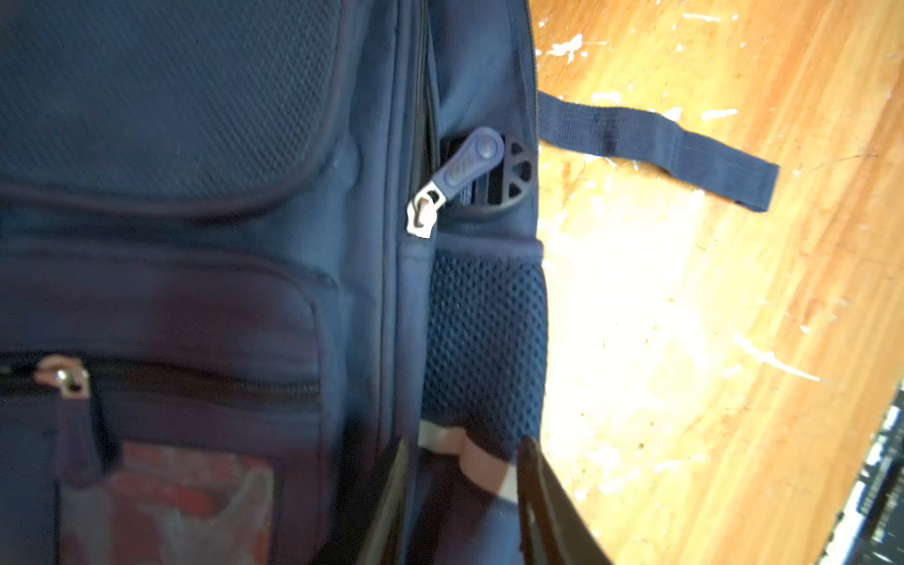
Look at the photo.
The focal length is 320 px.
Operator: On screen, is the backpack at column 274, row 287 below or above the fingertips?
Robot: Above
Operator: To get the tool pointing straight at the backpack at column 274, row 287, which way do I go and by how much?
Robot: 5.4 cm to the left, then 4.1 cm up
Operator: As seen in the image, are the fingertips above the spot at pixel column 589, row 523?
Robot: Yes
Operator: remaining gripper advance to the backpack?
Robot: Around 2.3 cm
